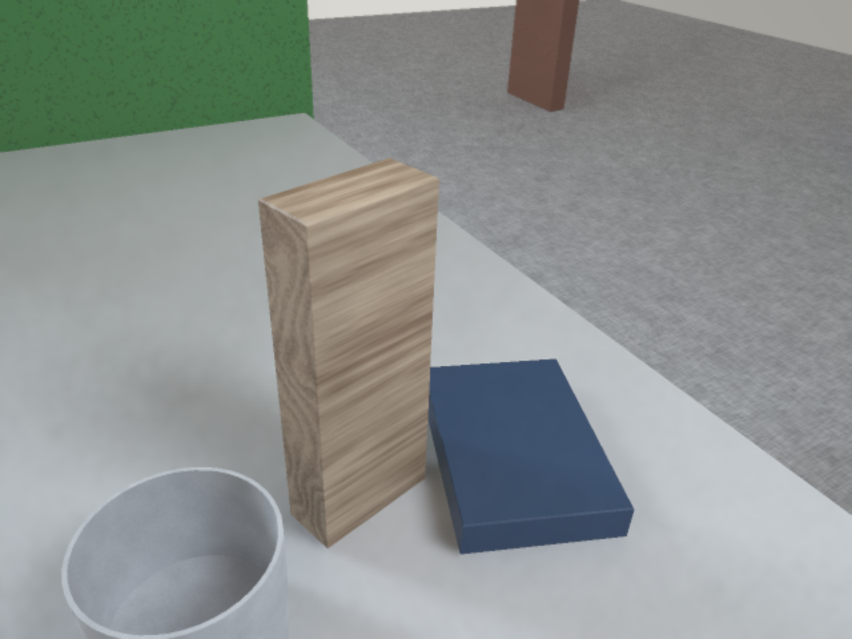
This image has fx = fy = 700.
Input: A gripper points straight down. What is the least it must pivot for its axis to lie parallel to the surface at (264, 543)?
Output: Approx. 2°
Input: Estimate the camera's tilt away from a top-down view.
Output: Approx. 57°
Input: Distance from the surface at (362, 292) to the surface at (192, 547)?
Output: Approx. 15.0 cm
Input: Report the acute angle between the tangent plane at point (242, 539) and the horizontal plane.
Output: Approx. 88°
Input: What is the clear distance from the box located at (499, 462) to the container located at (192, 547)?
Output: Approx. 8.4 cm
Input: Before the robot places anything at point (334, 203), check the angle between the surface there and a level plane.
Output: Approx. 0°
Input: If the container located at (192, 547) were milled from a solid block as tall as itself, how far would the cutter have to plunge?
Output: Approx. 5.4 cm
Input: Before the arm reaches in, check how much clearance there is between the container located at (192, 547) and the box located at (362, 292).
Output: Approx. 2.8 cm
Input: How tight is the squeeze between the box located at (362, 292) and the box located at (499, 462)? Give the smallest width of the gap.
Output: Approx. 0.9 cm
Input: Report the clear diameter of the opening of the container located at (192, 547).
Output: Approx. 7.7 cm
